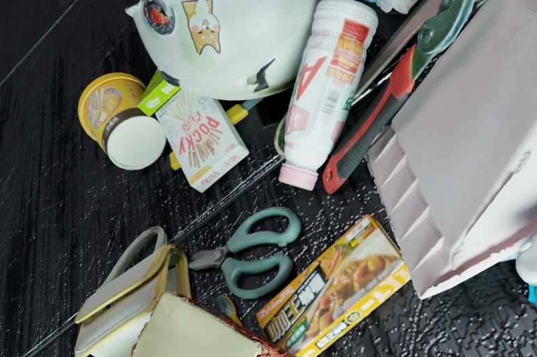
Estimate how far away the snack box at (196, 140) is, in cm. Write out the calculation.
Endpoints: (174, 94), (224, 175)
True size ≈ 12.8 cm
Size in the image = √((224 − 174)² + (175 − 94)²) = 95 px
Focal length ≈ 630 px
Distance from the camera = focal length × true size / size in the image = 630 × 12.8 / 95 = 84.9 cm
